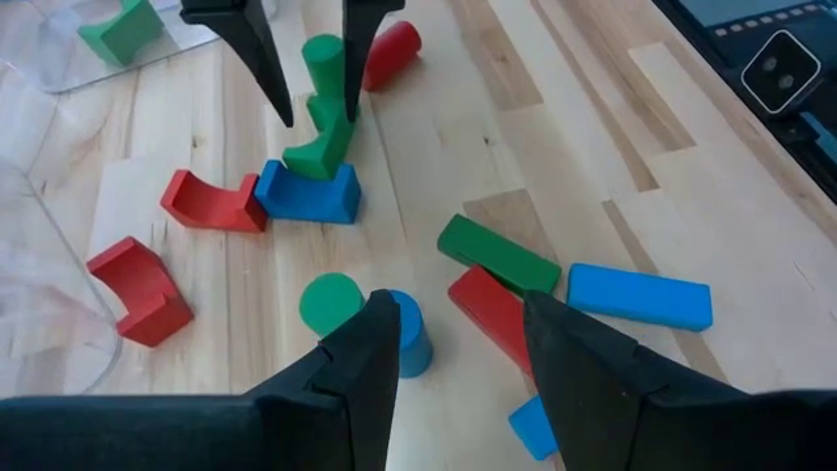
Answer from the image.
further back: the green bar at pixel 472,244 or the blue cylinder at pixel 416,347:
green bar
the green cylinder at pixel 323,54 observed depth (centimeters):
28.9
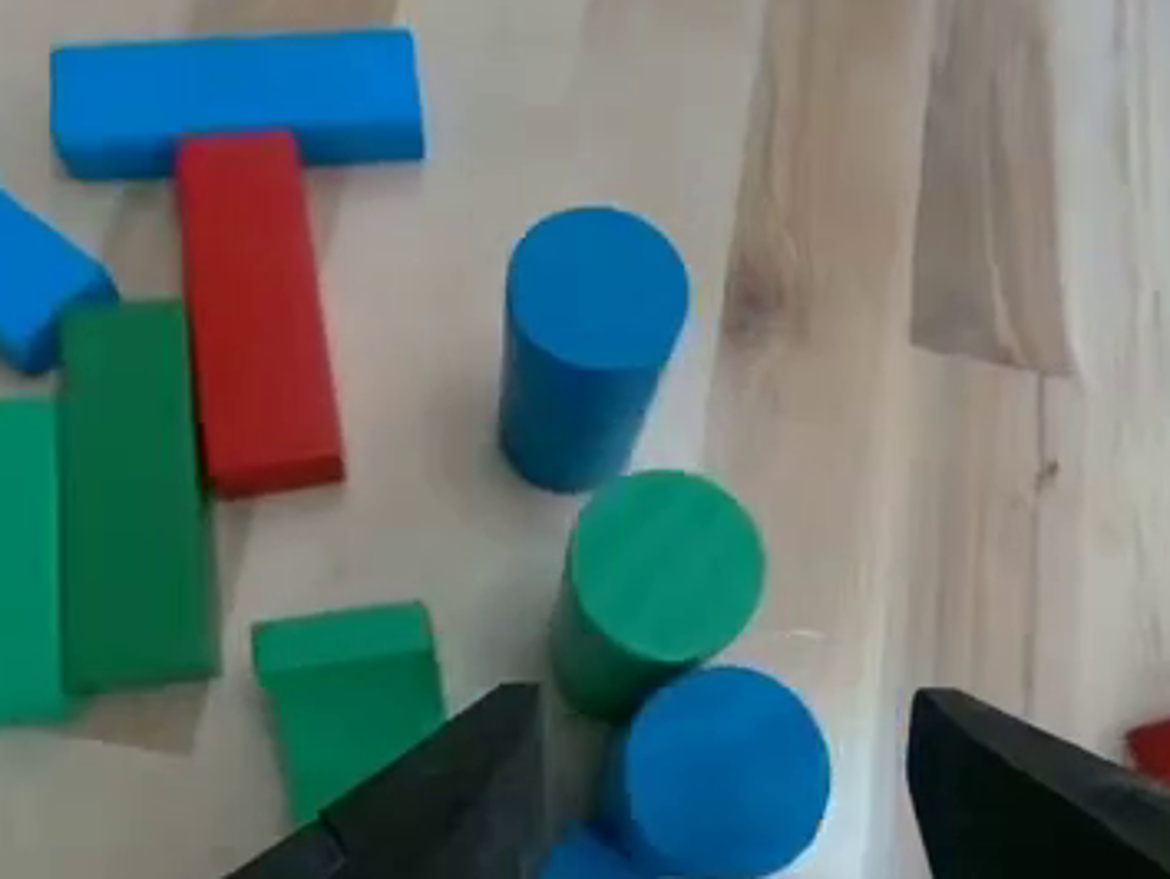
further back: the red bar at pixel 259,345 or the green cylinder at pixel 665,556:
red bar
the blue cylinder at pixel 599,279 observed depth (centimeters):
17.1
